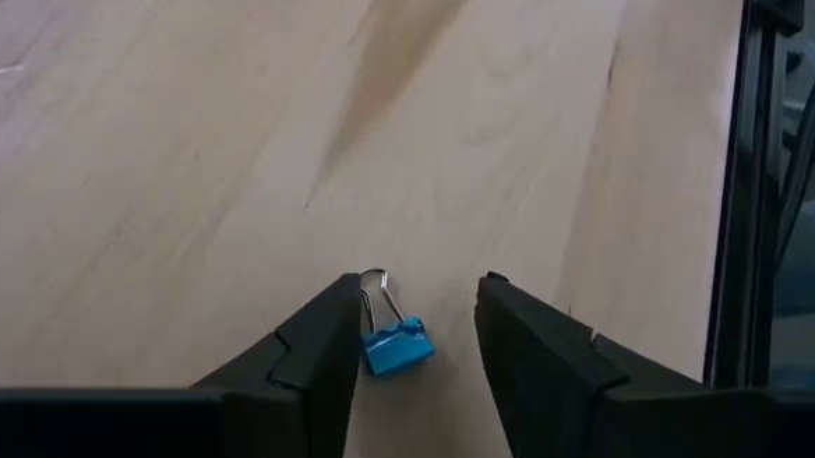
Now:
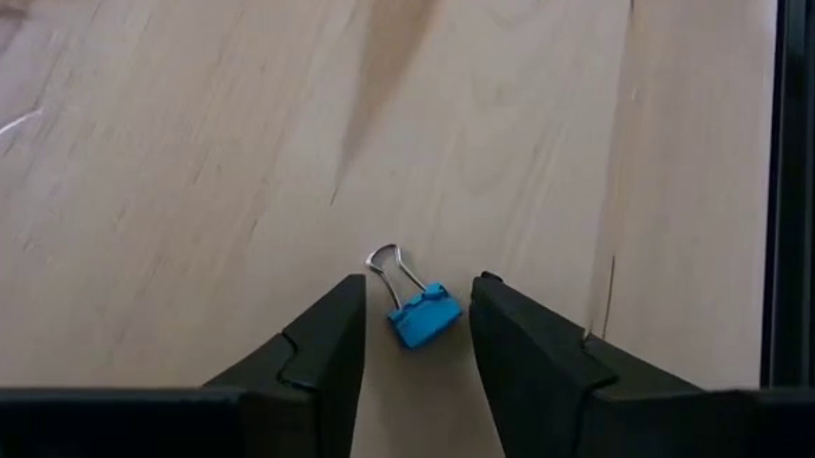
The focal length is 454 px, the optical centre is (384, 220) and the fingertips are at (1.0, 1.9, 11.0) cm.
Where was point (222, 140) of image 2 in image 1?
[204, 132]
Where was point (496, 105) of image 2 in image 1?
[477, 144]
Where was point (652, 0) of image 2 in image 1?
[626, 80]
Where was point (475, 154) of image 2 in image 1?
[452, 187]
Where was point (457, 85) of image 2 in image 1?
[442, 120]
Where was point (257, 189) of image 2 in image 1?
[230, 184]
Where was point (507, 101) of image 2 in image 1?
[488, 142]
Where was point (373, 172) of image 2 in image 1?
[350, 190]
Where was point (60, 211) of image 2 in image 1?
[18, 174]
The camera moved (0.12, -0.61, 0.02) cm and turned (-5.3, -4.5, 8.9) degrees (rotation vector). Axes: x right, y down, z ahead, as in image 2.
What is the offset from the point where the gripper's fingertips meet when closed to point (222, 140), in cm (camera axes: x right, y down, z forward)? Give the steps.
Same point in image 1: (204, 132)
Lens distortion: small
Without the rotation = (204, 132) rotated by (5.3, 4.5, -8.9) degrees = (227, 117)
Shift in y = 117 − 140 = -23 px
Pixels from centre = 117 − 220 = -103 px
Depth = (focal length × move down − pixels from centre × move ahead) / shift = (454 × (-0.61) − (-103) × 0.02) / (-23) = (-276.94 − (-2.06)) / (-23) = -274.88 / (-23) = 12.0 cm
Right of the camera = (x − centre x) × depth / focal length = (222 − 384) × 12.0 / 454 = -4.3 cm
Down from the camera = (y − centre y) × depth / focal length = (140 − 220) × 12.0 / 454 = -2.1 cm
From the fingertips = (right, down, depth) − fingertips = (-4.3, -2.1, 12.0) − (1.0, 1.9, 11.0) = (-5.3, -4.0, 1.0) cm
Between the fingers? no
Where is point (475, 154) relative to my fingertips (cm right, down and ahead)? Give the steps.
Same point in image 1: (452, 187)
Lens distortion: small
Without the rotation = (452, 187) rotated by (5.3, 4.5, -8.9) degrees = (480, 130)
Shift in y = 130 − 154 = -24 px
Pixels from centre = 130 − 220 = -90 px
Depth = (focal length × move down − pixels from centre × move ahead) / shift = (454 × (-0.61) − (-90) × 0.02) / (-24) = (-276.94 − (-1.8)) / (-24) = -275.14 / (-24) = 11.5 cm
Right of the camera = (x − centre x) × depth / focal length = (475 − 384) × 11.5 / 454 = 2.3 cm
Down from the camera = (y − centre y) × depth / focal length = (154 − 220) × 11.5 / 454 = -1.7 cm
From the fingertips = (right, down, depth) − fingertips = (2.3, -1.7, 11.5) − (1.0, 1.9, 11.0) = (1.3, -3.6, 0.5) cm
Between the fingers? no
